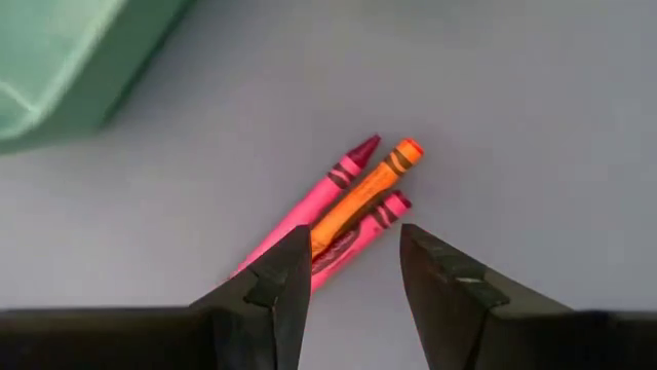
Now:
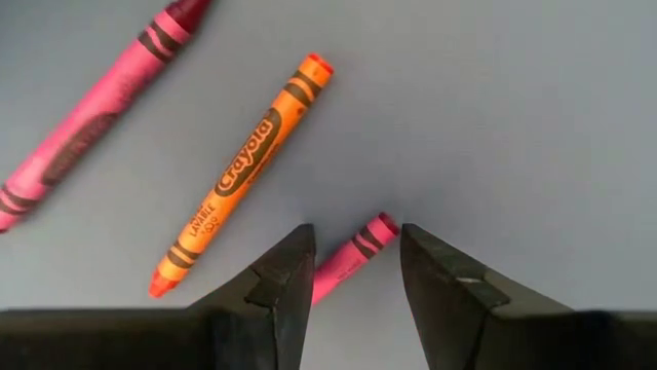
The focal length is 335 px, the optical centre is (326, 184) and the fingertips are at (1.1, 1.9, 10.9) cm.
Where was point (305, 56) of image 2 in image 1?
[400, 138]
